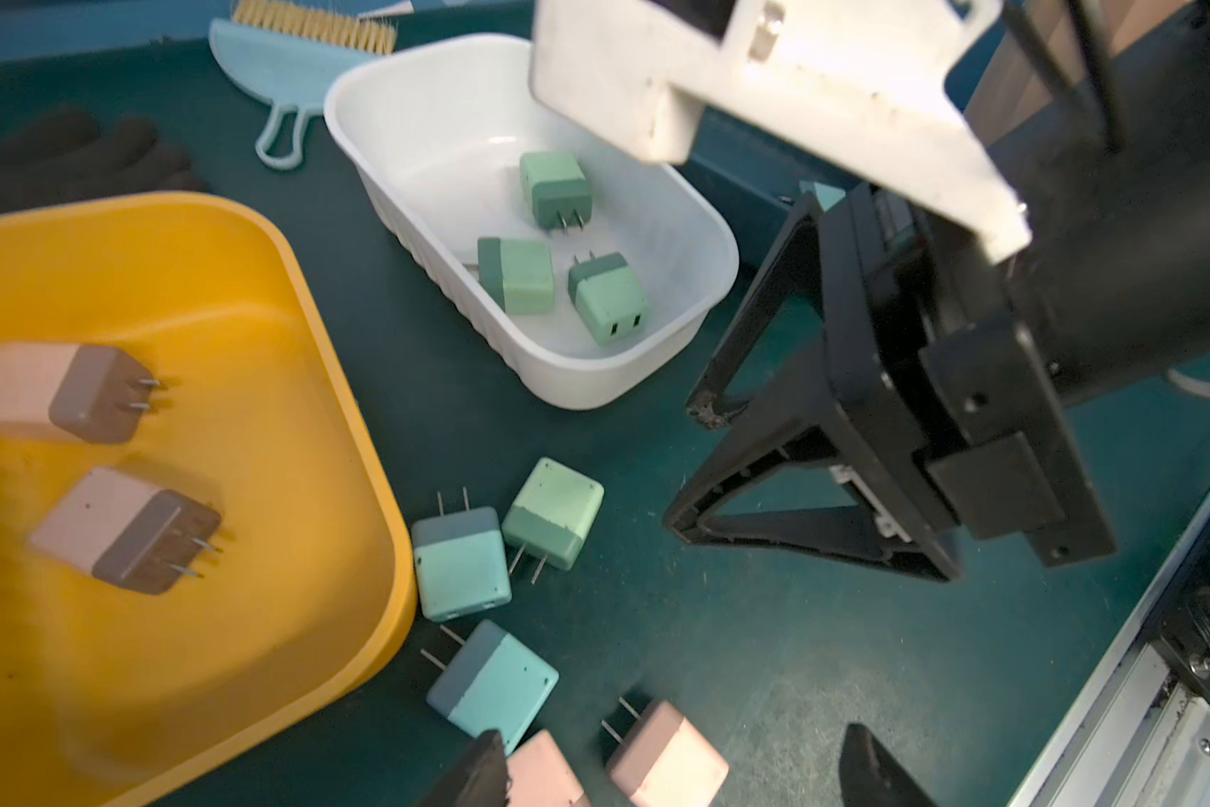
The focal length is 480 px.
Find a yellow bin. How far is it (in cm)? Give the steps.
Pixel: (144, 685)
Endpoints: (207, 196), (207, 771)
Span in pixels = 771 - 196 = 575 px
True span ≈ 23.9 cm
Depth = focal length * true span / span in pixels = 480 * 23.9 / 575 = 20.0 cm
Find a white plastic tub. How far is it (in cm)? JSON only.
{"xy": [434, 116], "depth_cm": 32.7}
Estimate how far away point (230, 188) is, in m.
0.304
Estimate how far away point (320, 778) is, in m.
0.209
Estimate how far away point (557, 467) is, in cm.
25.9
